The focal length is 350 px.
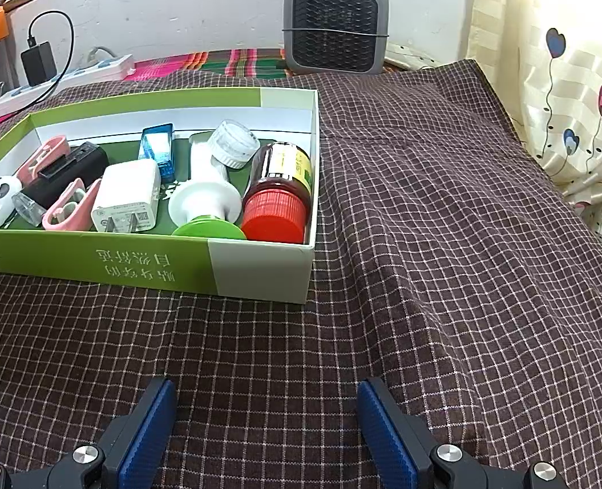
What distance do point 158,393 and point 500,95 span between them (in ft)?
2.05

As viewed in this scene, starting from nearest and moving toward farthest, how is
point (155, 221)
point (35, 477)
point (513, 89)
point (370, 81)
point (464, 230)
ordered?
point (35, 477) → point (155, 221) → point (464, 230) → point (370, 81) → point (513, 89)

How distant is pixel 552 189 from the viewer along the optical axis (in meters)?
0.24

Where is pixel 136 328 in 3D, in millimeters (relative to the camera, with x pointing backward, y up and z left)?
(-129, -33, 67)

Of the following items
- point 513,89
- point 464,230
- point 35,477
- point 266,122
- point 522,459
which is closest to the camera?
point 35,477

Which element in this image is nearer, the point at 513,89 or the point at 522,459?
the point at 522,459

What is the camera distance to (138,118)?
233 millimetres

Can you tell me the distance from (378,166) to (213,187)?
0.12m

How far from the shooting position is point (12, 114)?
37.8 centimetres

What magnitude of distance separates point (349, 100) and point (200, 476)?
0.29 meters

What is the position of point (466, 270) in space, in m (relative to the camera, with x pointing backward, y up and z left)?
(-0.167, -0.011, -0.085)

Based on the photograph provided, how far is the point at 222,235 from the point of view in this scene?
5.23 inches

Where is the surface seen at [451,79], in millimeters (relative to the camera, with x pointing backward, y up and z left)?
(-345, 194, -174)

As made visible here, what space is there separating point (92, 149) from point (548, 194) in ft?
1.10

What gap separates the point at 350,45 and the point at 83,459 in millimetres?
416

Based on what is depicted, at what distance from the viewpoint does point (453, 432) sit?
9.5 cm

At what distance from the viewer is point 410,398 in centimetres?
10.4

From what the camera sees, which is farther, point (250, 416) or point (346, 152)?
point (346, 152)

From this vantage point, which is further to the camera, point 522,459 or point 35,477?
point 522,459

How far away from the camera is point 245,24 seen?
0.51 metres

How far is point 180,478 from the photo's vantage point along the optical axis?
0.290 ft

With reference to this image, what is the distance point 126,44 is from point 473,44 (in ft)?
1.95

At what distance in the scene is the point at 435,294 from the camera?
15.4 cm
